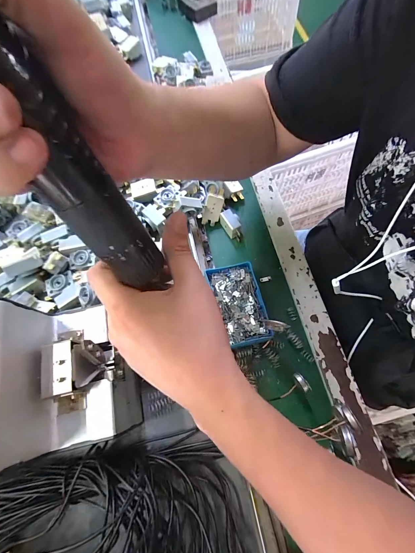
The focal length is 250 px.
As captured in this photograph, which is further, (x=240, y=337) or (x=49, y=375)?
(x=240, y=337)

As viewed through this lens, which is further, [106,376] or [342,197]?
[342,197]

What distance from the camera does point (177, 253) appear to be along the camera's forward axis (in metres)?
0.182

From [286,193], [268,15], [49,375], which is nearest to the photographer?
[49,375]

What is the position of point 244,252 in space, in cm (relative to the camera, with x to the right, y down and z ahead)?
(6.1, -3.6, 40.6)

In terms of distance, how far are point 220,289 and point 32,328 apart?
22.4cm

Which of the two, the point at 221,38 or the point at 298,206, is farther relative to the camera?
the point at 221,38

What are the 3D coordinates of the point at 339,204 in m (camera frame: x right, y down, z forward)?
(0.481, -0.258, 0.920)

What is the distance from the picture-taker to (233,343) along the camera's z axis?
334 millimetres

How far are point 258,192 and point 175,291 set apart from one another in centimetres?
32.8

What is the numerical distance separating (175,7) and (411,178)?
790mm

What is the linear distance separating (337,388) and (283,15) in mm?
1647

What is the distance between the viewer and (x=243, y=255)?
40.6cm

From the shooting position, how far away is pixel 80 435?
225 mm

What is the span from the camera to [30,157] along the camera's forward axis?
0.351ft

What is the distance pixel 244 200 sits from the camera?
0.436 metres

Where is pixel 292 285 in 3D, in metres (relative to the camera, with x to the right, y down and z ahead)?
(0.129, 0.015, 0.378)

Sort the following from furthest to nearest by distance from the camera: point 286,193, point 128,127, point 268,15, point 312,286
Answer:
point 268,15 > point 286,193 > point 312,286 > point 128,127

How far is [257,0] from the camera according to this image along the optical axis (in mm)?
1201

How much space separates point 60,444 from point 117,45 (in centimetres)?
67.8

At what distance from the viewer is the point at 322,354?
0.335 meters

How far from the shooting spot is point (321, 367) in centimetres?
32.9

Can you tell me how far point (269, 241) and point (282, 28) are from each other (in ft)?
4.744
